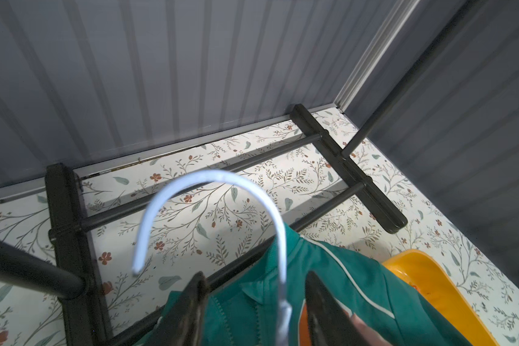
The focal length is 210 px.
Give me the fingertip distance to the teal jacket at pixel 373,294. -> 207 millimeters
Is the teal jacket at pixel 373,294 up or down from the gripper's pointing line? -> down
